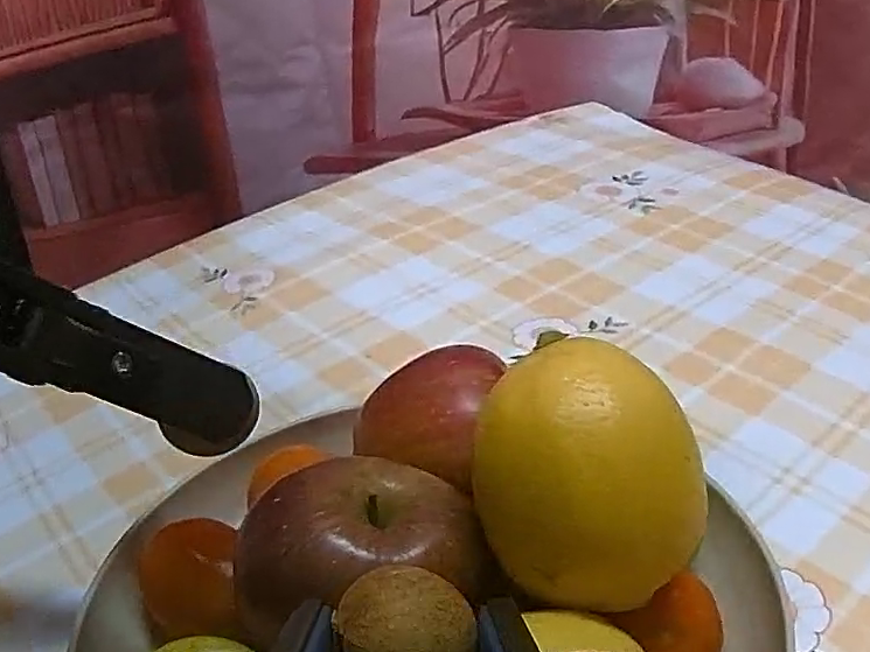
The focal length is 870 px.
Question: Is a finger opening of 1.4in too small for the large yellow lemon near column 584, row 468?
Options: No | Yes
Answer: Yes

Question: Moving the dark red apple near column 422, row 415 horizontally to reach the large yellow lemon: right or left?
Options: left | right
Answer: right

